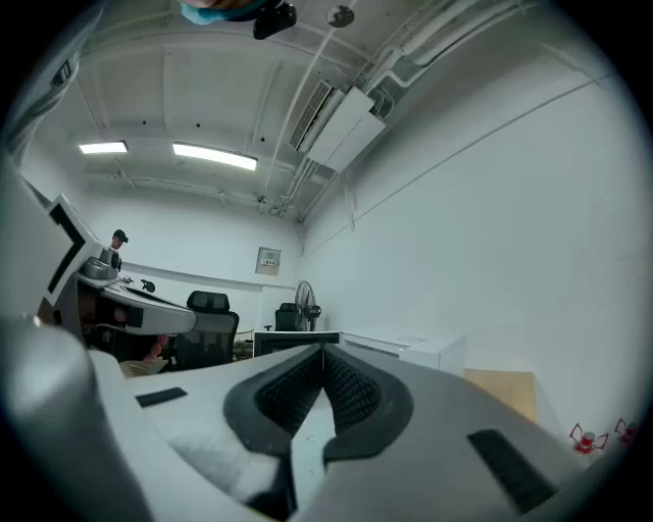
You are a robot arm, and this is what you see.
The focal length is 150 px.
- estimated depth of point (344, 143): 145.6 centimeters.
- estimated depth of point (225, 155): 147.0 centimeters.
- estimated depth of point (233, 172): 221.5 centimeters.
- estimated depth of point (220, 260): 252.7 centimeters.
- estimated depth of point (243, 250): 275.8 centimeters.
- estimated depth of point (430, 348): 31.9 centimeters.
